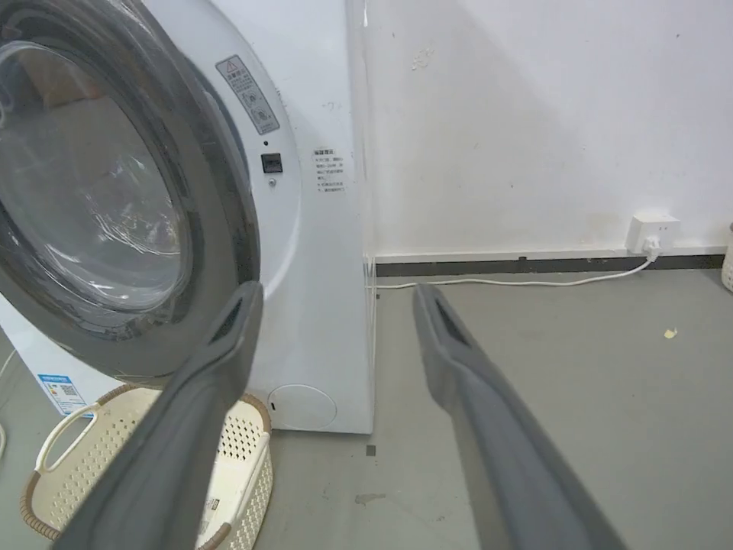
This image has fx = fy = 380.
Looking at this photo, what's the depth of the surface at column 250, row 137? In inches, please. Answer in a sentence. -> It's 16.0 inches away.
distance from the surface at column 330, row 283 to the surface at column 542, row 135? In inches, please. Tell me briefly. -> ~28.0 inches
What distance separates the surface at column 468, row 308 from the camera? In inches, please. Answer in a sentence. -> I'd say 38.5 inches.
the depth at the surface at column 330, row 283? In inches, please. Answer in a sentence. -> Its depth is about 18.8 inches.
